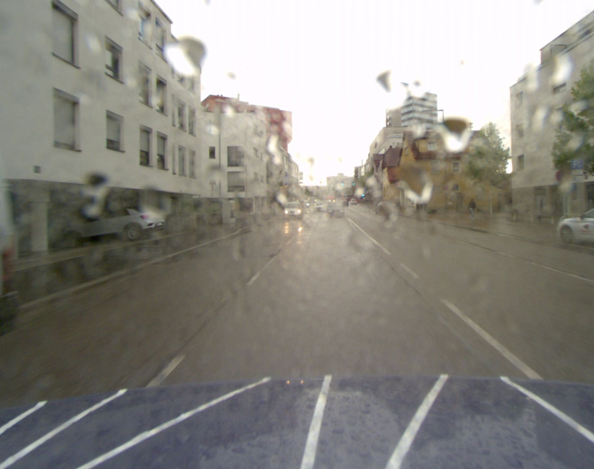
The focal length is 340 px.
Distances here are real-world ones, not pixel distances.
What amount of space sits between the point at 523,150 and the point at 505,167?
521cm

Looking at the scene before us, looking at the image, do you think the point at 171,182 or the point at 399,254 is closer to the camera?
the point at 399,254

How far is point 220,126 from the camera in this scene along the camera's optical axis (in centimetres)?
3800

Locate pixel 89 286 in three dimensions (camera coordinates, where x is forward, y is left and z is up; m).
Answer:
(7.79, 4.31, -1.05)

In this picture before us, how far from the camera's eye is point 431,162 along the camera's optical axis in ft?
132

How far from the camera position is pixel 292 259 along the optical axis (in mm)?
10036

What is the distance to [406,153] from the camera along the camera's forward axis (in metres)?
45.5

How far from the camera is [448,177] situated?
40.0 meters

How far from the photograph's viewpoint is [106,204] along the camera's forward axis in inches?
767

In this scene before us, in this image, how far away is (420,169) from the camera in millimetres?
40335

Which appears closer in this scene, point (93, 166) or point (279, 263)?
point (279, 263)

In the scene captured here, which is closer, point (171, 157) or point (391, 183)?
point (171, 157)

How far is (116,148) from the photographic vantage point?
14310mm

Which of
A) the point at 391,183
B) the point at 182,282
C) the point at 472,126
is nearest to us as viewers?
the point at 182,282

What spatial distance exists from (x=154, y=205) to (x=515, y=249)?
17.3m

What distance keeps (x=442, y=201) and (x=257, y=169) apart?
22682 mm

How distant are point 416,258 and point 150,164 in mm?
13098

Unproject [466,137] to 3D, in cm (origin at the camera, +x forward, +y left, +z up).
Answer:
(3995, -2124, 1206)

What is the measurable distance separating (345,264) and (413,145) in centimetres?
3764

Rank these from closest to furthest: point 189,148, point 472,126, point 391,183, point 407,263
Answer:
point 407,263
point 189,148
point 472,126
point 391,183

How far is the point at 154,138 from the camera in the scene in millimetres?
16746

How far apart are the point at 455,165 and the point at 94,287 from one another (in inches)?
1624

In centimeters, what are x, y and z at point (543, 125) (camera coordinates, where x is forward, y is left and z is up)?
(2679, -2118, 925)
